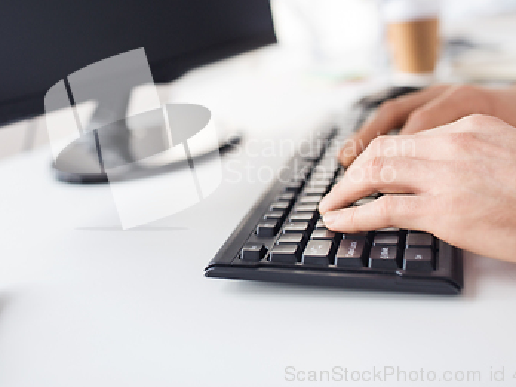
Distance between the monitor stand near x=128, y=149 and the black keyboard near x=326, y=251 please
12.9 inches

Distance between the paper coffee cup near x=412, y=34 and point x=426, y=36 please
0.8 inches

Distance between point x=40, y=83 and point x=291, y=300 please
12.6 inches

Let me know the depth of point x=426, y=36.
38.9 inches

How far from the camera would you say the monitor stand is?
28.7 inches

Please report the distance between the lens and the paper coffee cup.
38.9 inches

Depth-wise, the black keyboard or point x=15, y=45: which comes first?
the black keyboard

